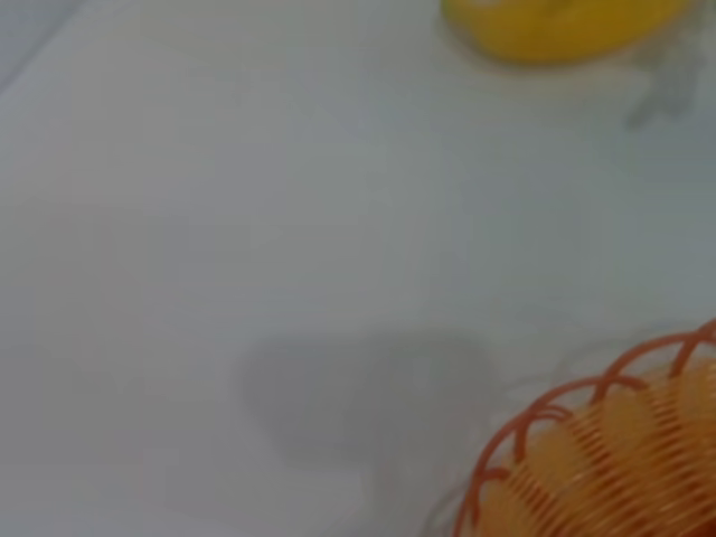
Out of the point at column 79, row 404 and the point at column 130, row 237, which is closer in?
point at column 79, row 404

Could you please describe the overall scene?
A pale, greyish-white surface fills most of the view, with soft shadows falling across it. An orange woven basket with a looped reddish rim is partly visible in the lower right corner. A blurry yellow object is cut off by the top edge.

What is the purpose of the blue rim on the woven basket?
The rim is reddish-orange, not blue.

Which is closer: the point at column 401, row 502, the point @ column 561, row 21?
point at column 401, row 502

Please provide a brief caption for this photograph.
Partial view of objects on a pale surface

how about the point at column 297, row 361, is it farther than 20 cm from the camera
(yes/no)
yes

